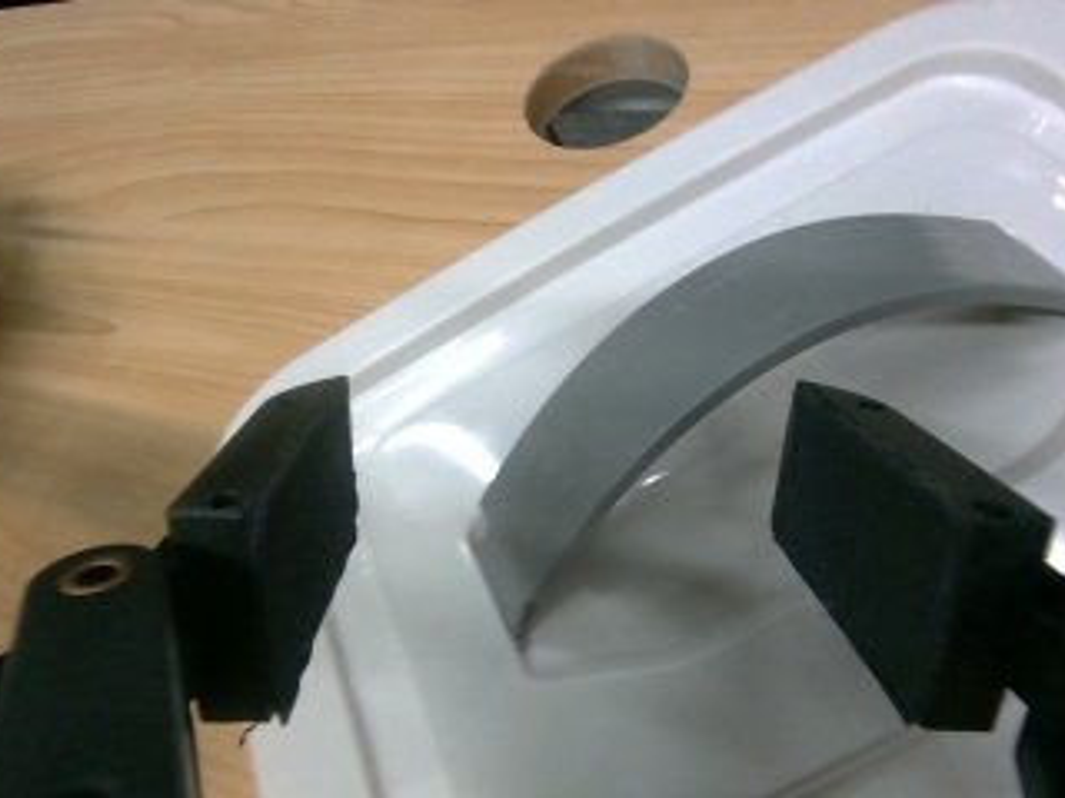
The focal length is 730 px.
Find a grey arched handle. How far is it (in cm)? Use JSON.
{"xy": [840, 274], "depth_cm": 11.4}
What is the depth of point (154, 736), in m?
0.051
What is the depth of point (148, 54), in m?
0.326
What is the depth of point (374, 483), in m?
0.175
